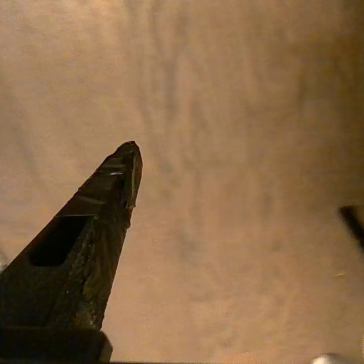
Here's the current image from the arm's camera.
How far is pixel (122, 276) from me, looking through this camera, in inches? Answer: It's 19.3in away.
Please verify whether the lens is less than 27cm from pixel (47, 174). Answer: no
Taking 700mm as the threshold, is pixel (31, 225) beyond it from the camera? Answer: no
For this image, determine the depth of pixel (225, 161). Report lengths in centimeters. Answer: The depth is 41.5cm.
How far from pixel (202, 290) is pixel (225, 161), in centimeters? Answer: 20.6cm
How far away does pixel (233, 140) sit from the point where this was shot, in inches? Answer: I'd say 15.7in.
